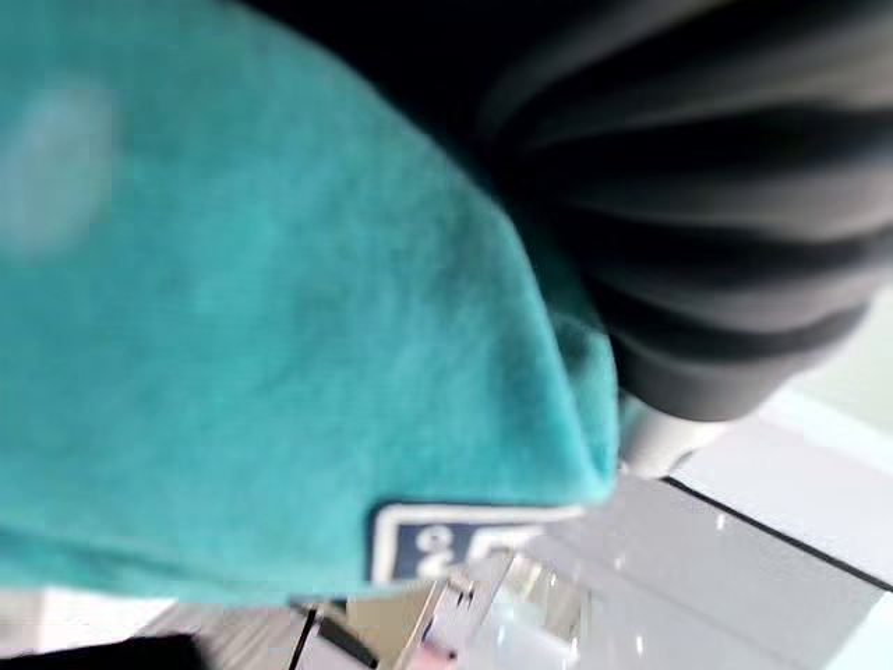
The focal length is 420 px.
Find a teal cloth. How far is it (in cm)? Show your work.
Location: (276, 327)
Edges: (308, 42), (308, 593)
Span in the image = 593 - 42 = 551 px
Actual span ≈ 7.1 cm
Depth = focal length * actual span / span in the image = 420 * 7.1 / 551 = 5.4 cm
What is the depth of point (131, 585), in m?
0.059
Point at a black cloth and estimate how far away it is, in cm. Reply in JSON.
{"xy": [699, 145], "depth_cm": 5.3}
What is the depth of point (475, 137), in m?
0.063
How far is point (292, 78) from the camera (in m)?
0.047
